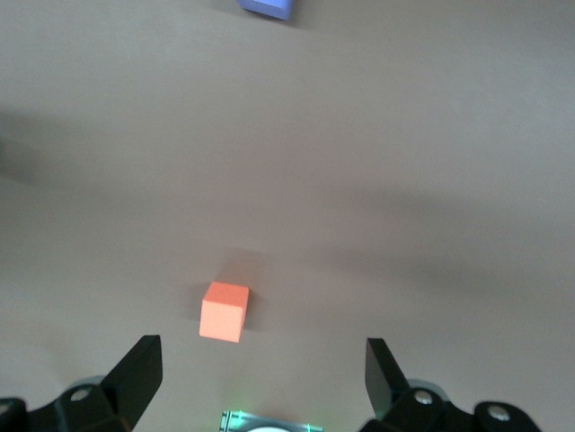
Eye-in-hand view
**Question:** How far into the scene is the orange block at [224, 310], counting from the camera? Measure in millimeters. Just the number.
**Answer:** 512

**Question:** Say which is more distant from the camera: the spot at pixel [417, 383] or the spot at pixel [88, 32].
**Answer:** spot at pixel [417, 383]

**Question:** Between the orange block at [224, 310] and the spot at pixel [417, 383], what's the distance? Measure in millimeters. Just the number.
**Answer:** 376

**Question:** How far from the camera would you say the spot at pixel [153, 40] is? Measure in millimeters. Just the number.
**Answer:** 450

**Question:** What is the depth value of the spot at pixel [482, 418]? Measure in millimeters. Just the number.
**Answer:** 94

**Question:** Out of the spot at pixel [215, 295] and the spot at pixel [65, 367], which is closer in?
**Answer:** spot at pixel [215, 295]

